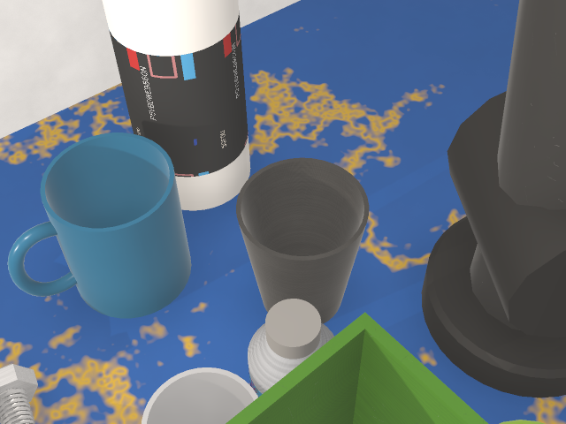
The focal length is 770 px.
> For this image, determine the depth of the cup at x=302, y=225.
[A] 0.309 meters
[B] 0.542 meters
[B] 0.542 meters
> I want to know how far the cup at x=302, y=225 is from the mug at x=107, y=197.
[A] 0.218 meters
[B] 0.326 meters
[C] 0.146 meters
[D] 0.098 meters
[C] 0.146 meters
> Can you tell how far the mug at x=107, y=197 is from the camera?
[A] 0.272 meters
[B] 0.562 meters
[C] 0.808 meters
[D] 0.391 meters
[B] 0.562 meters
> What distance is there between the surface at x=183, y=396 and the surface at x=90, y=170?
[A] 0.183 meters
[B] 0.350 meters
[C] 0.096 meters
[A] 0.183 meters
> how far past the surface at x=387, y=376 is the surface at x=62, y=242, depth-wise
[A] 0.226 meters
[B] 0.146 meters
[B] 0.146 meters
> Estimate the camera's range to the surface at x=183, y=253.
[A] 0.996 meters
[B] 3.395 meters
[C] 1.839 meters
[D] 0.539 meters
[D] 0.539 meters
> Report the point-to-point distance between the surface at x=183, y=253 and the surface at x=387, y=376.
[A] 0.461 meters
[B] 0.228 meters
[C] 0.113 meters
[B] 0.228 meters
